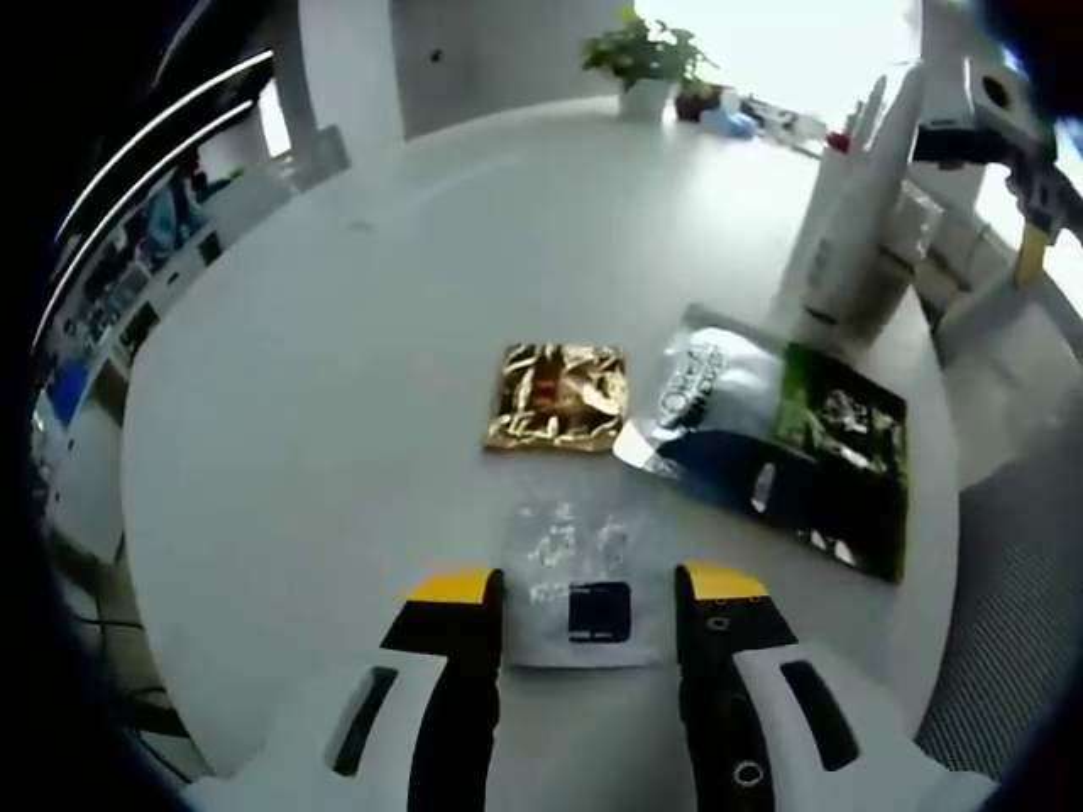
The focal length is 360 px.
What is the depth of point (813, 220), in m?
0.150
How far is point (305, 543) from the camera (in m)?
0.126
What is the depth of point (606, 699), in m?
0.095
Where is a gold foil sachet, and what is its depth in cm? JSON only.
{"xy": [562, 393], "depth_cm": 16.9}
